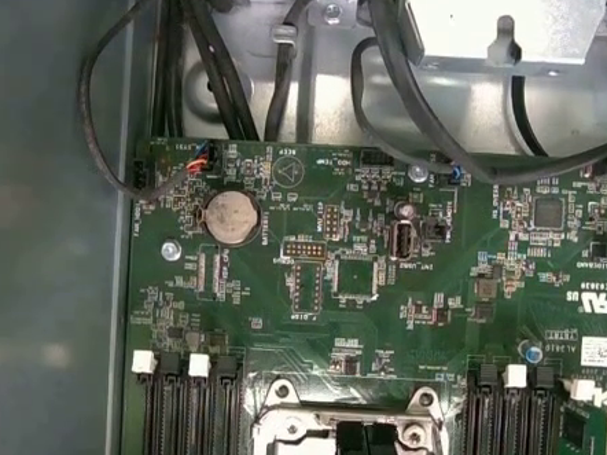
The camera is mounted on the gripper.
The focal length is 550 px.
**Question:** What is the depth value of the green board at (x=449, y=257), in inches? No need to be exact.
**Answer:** 8 in

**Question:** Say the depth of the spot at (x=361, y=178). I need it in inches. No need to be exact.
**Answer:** 8 in

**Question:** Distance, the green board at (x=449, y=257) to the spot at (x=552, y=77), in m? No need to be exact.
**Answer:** 0.09 m

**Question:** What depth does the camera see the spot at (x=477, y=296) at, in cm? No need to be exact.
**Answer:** 21 cm

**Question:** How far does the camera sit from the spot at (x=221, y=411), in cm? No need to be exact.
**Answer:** 21 cm

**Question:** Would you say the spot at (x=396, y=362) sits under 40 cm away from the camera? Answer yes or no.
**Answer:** yes

